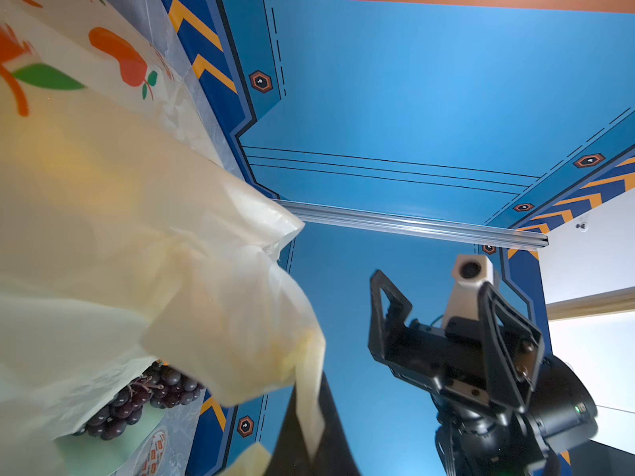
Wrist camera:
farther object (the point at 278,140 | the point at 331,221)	the point at 331,221
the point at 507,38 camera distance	38.1cm
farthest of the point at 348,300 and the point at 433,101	the point at 348,300
